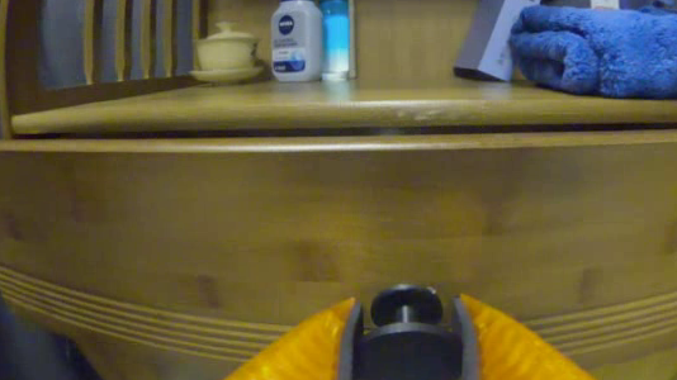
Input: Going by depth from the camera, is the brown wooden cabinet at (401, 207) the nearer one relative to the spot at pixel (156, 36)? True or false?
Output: true
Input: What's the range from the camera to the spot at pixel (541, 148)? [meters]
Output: 0.134
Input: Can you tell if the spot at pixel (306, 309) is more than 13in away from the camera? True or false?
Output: false
